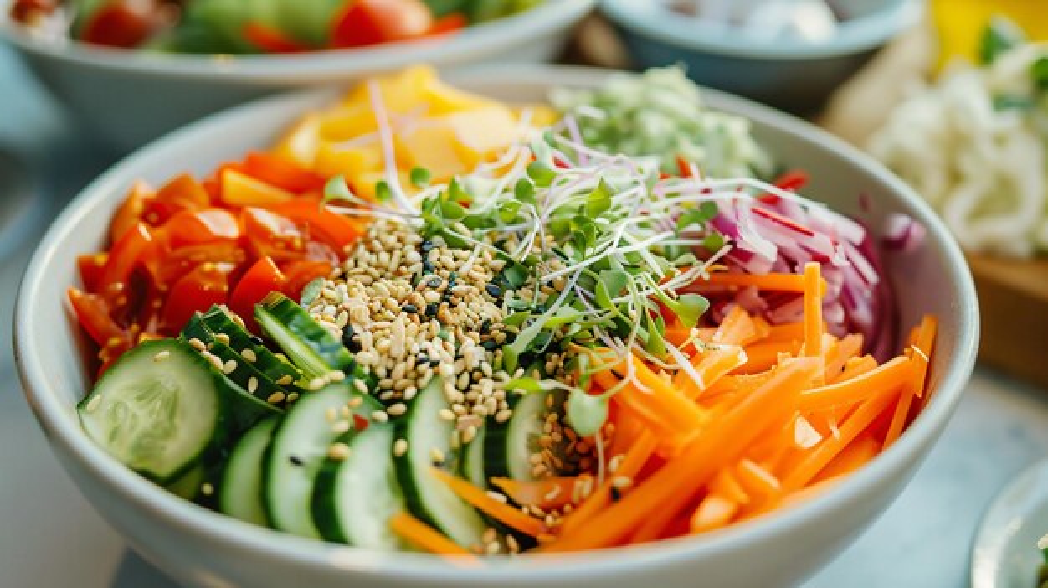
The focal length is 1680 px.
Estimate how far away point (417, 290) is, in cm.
41.3
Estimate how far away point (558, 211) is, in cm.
44.0
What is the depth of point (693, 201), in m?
0.45
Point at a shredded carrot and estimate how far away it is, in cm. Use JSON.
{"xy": [695, 461], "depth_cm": 36.7}
